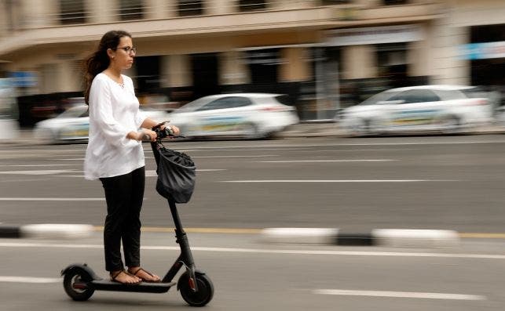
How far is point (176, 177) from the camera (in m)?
4.383
